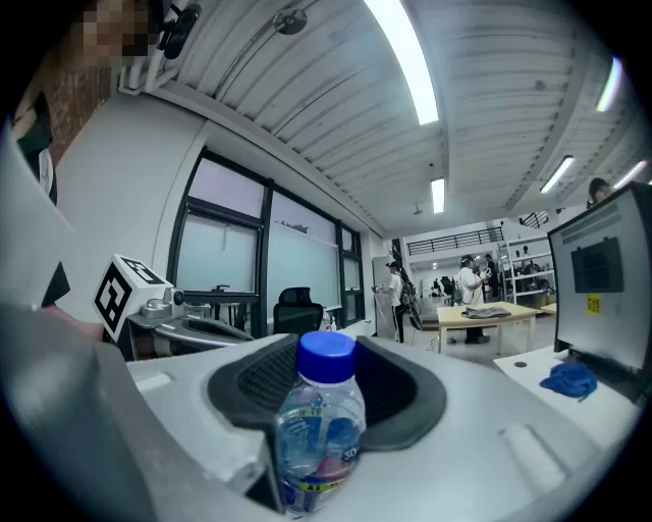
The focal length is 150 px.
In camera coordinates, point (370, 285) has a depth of 346.5 cm.
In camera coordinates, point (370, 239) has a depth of 375.8 cm.
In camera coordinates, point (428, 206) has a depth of 308.9 cm.
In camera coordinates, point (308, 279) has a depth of 231.7 cm.
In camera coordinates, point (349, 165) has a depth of 206.5 cm.
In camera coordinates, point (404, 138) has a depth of 150.2 cm.
